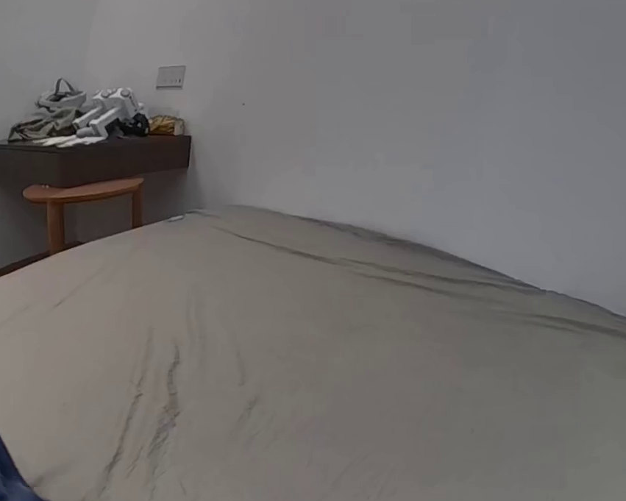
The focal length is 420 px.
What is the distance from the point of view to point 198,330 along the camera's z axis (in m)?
0.728

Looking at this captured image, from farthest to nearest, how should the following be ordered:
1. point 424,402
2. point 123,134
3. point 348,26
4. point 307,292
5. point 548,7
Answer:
point 123,134, point 348,26, point 548,7, point 307,292, point 424,402

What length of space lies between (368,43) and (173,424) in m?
1.258

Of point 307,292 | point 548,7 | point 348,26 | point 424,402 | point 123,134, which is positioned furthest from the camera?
point 123,134

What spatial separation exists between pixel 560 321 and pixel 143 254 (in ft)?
3.627

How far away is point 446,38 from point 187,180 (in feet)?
3.802

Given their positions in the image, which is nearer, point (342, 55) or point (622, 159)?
point (622, 159)

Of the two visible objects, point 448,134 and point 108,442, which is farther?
point 448,134

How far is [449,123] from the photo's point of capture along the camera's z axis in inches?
48.45

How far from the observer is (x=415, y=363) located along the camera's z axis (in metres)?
0.685

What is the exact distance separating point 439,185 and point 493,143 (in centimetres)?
21.8

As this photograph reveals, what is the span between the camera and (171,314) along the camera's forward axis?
2.547 ft

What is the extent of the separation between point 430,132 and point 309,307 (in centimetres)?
73.6

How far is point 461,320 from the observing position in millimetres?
868

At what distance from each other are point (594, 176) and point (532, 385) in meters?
0.760

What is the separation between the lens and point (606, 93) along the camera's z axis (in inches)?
38.38

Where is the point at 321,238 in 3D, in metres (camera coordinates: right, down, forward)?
(0.026, -0.037, 1.316)

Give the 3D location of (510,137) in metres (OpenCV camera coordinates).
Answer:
(0.567, -0.364, 1.145)

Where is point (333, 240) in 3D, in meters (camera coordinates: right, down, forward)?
(0.062, -0.030, 1.301)

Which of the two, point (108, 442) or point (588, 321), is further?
point (588, 321)

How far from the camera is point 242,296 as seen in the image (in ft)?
2.884

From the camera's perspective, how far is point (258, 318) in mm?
790

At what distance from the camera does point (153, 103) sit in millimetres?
1813
